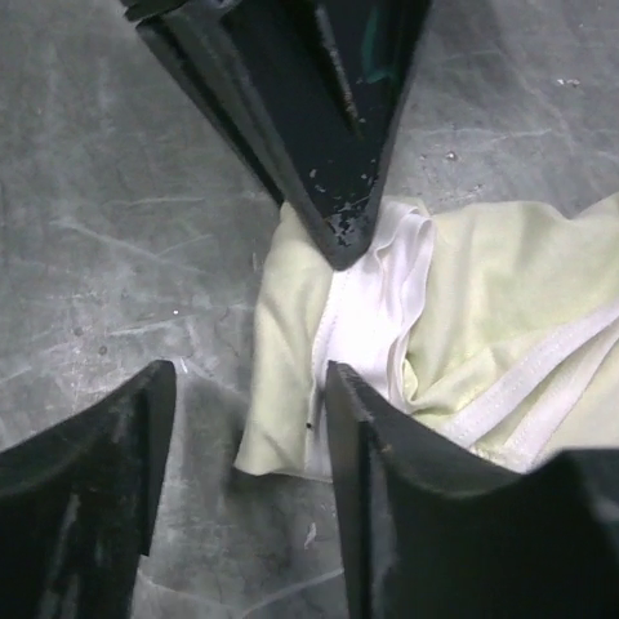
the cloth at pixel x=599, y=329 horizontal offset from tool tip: Right 0.095 metres.
